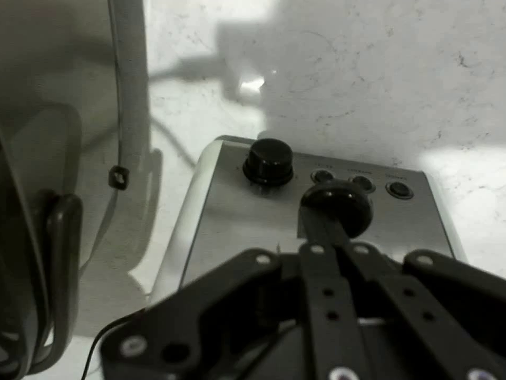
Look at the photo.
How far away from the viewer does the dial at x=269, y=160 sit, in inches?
8.4 in.

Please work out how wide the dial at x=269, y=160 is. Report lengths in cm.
Around 2.8 cm, I'd say.

